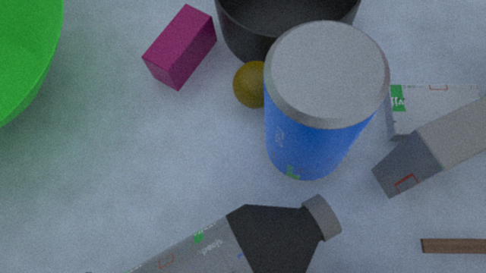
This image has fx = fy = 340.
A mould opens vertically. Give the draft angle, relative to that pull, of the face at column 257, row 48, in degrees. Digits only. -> 1
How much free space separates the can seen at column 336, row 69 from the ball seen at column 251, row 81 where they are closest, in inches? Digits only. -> 0.3
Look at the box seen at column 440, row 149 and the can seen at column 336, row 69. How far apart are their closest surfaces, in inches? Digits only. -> 1.0
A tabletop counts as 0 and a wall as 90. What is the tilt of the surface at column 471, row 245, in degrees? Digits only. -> 0
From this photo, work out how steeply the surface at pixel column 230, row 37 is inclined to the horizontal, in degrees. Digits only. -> 88
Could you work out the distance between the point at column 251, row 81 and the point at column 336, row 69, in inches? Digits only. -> 4.1
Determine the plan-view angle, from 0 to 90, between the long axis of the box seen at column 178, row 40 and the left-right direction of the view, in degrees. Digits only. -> 57
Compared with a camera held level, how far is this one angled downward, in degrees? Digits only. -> 69
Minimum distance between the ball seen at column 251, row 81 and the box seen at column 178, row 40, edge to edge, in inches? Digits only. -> 1.7
